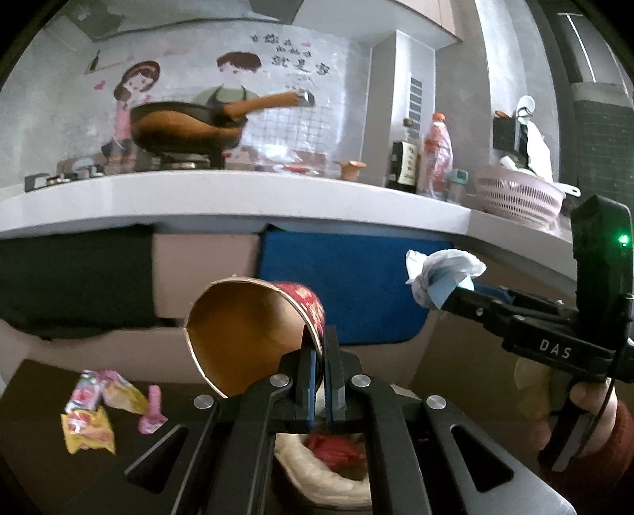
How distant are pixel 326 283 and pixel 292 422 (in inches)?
12.18

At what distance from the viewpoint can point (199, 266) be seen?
1.010ft

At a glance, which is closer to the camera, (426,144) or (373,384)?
(373,384)

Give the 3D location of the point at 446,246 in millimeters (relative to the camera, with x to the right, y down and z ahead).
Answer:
(259, -43, 443)

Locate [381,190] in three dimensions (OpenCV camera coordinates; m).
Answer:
(0.091, -0.111, 0.328)

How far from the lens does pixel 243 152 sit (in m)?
0.761

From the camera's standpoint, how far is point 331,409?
69 mm

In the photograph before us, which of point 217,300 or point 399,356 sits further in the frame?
point 399,356

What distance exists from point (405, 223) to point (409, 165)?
41.6cm

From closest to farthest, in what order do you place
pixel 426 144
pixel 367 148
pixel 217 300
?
pixel 217 300 → pixel 426 144 → pixel 367 148

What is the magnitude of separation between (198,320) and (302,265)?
233mm

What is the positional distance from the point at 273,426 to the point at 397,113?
893mm

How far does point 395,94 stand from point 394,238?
24.50 inches

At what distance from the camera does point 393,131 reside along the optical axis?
0.697m

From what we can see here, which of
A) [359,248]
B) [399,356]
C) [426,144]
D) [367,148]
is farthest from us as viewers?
[367,148]

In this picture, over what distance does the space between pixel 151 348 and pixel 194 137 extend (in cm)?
40.5

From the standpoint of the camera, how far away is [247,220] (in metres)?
0.327

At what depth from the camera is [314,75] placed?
0.719 m

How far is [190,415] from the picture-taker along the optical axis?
0.057 m

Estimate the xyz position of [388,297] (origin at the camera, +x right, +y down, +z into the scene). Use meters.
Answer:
(0.127, 0.054, 0.425)

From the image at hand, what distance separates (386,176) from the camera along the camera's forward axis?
73.9 centimetres

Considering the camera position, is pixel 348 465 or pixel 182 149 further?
pixel 182 149

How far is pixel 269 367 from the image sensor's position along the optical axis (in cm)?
13.7
